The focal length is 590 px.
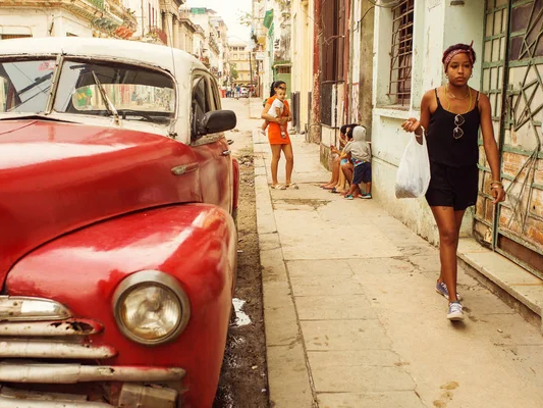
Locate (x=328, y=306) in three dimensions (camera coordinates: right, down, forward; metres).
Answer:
(0.42, 0.75, 4.37)

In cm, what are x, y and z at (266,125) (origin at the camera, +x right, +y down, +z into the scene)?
(-8, -125, 948)

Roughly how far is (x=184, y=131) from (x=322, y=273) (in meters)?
2.16

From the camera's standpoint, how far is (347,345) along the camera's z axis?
12.1 ft

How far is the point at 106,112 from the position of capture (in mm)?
3408

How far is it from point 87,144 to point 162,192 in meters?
0.44

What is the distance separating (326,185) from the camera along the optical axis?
32.4 ft

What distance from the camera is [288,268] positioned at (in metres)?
5.34

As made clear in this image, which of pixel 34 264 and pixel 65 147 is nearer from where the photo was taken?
pixel 34 264

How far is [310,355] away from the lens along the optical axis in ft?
11.7

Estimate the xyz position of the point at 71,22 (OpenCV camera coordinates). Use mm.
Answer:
(-8659, -7841, 25521)

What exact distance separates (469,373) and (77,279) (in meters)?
2.29

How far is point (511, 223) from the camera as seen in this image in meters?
4.79

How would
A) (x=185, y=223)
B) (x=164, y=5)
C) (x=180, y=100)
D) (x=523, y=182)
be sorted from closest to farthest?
(x=185, y=223), (x=180, y=100), (x=523, y=182), (x=164, y=5)

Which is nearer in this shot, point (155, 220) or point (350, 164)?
point (155, 220)

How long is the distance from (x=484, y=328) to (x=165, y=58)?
8.92ft

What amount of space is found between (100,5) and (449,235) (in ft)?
91.8

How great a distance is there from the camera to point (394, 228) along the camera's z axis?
679cm

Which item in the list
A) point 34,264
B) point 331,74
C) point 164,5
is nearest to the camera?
point 34,264

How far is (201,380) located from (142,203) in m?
1.00

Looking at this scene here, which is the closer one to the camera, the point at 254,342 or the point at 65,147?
the point at 65,147

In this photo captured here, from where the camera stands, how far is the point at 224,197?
4.74m

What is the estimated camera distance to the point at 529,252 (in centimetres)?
452
